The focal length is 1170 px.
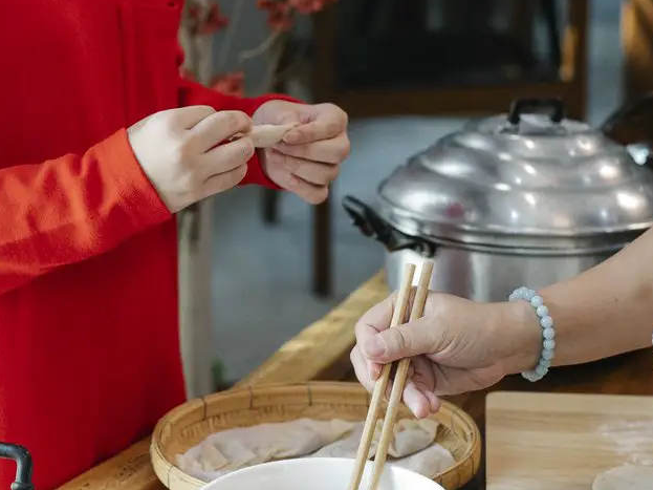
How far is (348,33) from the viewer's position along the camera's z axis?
3.82 m

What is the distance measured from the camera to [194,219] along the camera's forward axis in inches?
101

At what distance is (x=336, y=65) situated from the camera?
12.4 feet

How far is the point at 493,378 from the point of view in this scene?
1.20 meters

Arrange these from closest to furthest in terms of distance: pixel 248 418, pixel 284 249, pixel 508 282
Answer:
1. pixel 248 418
2. pixel 508 282
3. pixel 284 249

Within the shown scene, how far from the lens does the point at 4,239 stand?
103cm

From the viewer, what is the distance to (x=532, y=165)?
1.46m

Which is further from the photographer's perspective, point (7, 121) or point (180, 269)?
point (180, 269)

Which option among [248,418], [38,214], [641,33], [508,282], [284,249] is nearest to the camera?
[38,214]

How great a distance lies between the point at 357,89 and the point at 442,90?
0.28 m

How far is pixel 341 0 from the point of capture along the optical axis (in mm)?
3787

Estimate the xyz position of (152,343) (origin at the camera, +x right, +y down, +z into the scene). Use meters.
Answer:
(-0.20, 0.11, 1.31)

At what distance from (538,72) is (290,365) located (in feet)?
8.45

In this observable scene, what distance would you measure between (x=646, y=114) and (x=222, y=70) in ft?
10.2

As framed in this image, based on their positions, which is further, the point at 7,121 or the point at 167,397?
the point at 167,397

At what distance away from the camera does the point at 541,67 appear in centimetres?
385

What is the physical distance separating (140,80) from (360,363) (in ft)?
1.35

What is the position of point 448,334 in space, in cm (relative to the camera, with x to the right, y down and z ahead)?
(12, 9, 113)

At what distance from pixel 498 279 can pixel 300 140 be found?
36 cm

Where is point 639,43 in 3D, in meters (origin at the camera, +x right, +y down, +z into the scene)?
(0.91, -0.58, 3.41)

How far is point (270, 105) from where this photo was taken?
1.33 metres

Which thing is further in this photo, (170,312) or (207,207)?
(207,207)

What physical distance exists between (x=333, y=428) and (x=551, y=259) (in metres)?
0.40
